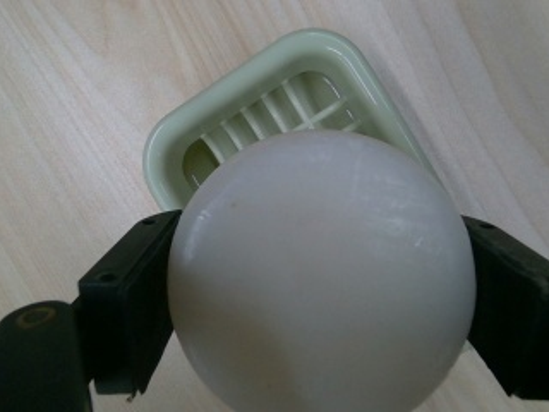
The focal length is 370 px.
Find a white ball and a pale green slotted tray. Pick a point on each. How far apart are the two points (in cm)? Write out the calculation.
White ball: pixel (323, 289), depth ≈ 7.3 cm
Pale green slotted tray: pixel (306, 86), depth ≈ 13.9 cm
Gap in the image plane ≈ 6.1 cm
Depth gap = 13.9 - 7.3 = 6.6 cm
Straight-line distance = √(gap in the image plane² + depth gap²) = √(6.1² + 6.6²) = 9.0 cm
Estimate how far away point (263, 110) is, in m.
0.14
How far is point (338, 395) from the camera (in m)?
0.07
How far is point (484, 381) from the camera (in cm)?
15.9
